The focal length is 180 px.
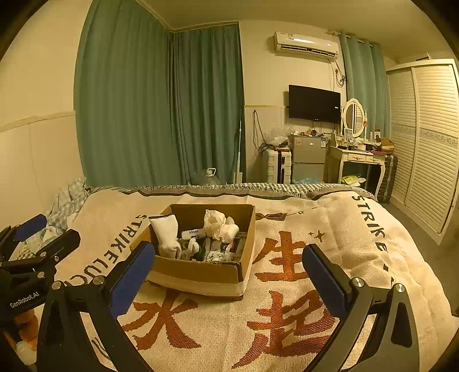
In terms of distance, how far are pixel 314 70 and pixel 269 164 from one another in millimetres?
1436

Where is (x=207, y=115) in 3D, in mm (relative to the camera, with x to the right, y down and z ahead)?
(-279, -983, 2099)

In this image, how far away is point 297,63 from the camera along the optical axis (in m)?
1.674

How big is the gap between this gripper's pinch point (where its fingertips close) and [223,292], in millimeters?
199

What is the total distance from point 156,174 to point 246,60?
5.818ft

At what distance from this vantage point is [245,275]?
278 millimetres

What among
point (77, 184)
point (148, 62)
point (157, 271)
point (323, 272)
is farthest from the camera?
point (148, 62)

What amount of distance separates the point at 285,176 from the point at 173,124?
4.974 feet

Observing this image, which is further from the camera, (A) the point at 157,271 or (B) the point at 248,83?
(B) the point at 248,83

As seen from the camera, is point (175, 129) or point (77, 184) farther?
point (175, 129)

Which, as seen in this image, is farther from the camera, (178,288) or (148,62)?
(148,62)

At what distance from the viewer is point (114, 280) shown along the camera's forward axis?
0.064 metres

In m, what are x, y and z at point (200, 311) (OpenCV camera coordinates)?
(-0.053, 0.215, 0.265)

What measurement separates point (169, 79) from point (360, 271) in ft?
8.017

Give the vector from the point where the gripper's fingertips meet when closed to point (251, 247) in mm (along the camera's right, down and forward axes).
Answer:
(42, 71, 202)

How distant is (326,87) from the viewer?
5.632 ft

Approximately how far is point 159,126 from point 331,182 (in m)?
2.114

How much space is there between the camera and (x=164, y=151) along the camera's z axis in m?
1.908

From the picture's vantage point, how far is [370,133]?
172.9cm

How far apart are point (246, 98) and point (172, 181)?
4.577ft

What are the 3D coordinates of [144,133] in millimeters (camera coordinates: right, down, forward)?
(-799, -555, 1483)

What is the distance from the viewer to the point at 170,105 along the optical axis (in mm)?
1955

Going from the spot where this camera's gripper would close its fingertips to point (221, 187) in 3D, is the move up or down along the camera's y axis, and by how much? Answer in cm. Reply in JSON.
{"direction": "up", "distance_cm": 5.4}

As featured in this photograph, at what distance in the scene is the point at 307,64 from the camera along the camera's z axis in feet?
5.438

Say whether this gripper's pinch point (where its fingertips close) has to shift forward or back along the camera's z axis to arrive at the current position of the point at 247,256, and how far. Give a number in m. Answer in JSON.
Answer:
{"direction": "forward", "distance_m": 0.165}

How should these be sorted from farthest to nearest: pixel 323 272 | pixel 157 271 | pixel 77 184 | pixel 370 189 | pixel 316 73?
1. pixel 370 189
2. pixel 316 73
3. pixel 77 184
4. pixel 157 271
5. pixel 323 272

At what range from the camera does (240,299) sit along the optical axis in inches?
11.02
